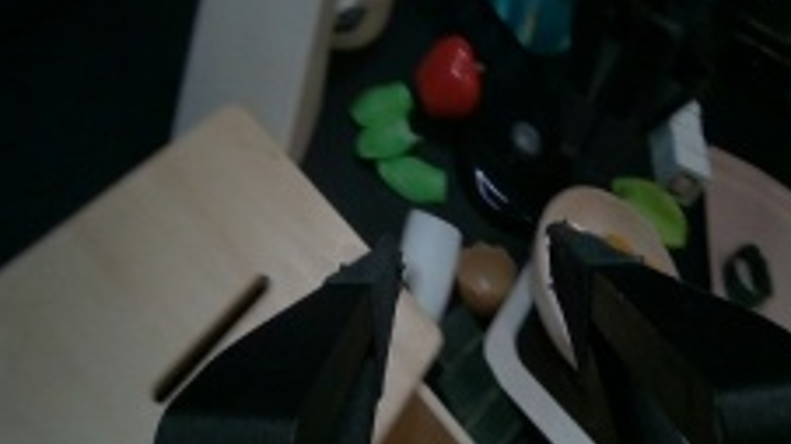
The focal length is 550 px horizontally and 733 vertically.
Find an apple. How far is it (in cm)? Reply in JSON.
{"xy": [449, 75], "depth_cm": 44.7}
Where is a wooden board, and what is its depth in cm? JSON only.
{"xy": [152, 365], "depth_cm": 21.2}
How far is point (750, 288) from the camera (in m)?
0.465
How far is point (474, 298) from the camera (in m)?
0.377
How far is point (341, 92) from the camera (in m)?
0.464
